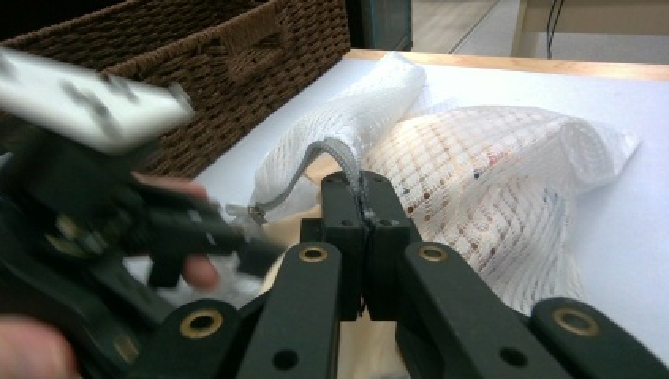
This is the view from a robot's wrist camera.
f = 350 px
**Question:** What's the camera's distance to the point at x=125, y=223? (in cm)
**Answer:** ~14.8 centimeters

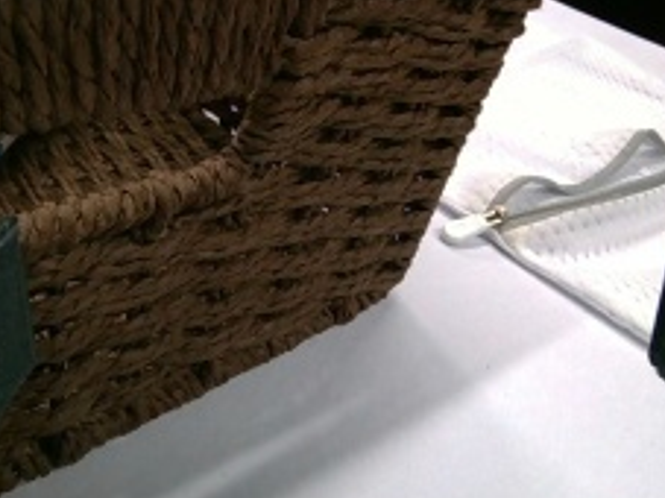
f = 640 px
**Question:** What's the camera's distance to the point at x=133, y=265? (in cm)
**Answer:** ~13.3 centimeters

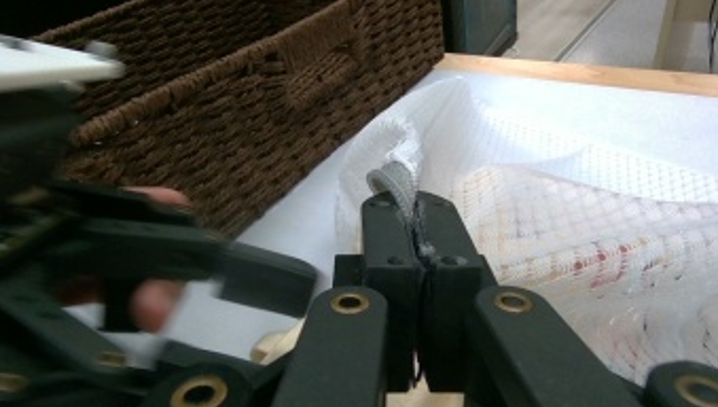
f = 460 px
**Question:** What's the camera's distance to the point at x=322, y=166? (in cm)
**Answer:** ~38.5 centimeters

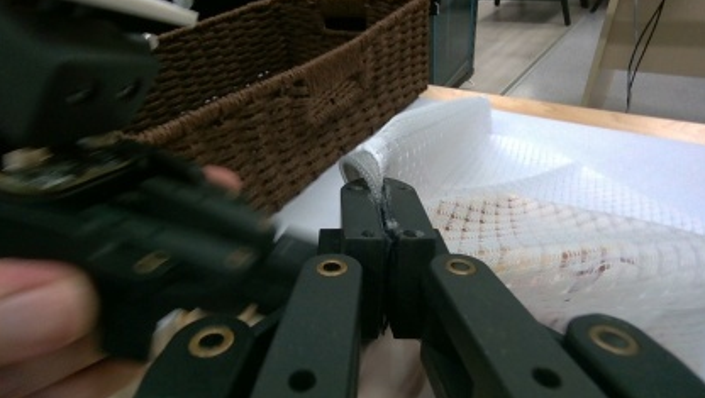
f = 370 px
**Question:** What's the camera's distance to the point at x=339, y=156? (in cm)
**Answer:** ~38.8 centimeters

